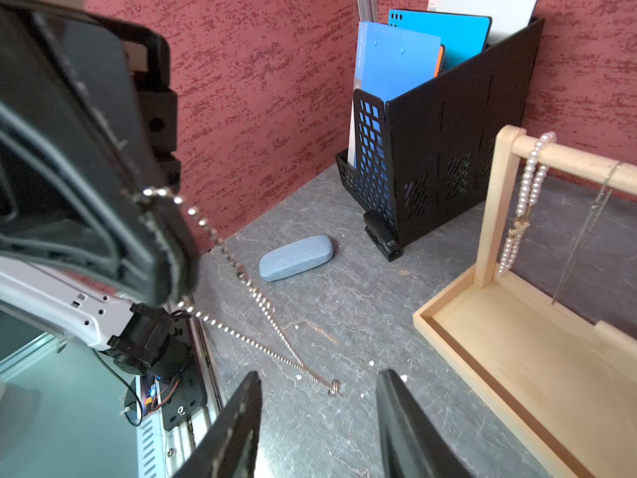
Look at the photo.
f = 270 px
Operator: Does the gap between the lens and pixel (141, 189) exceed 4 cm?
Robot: Yes.
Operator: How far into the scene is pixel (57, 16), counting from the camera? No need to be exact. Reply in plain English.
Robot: Estimated at 7 cm.
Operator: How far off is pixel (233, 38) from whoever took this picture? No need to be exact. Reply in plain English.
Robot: Estimated at 57 cm.
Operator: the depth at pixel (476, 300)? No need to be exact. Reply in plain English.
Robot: Approximately 42 cm.
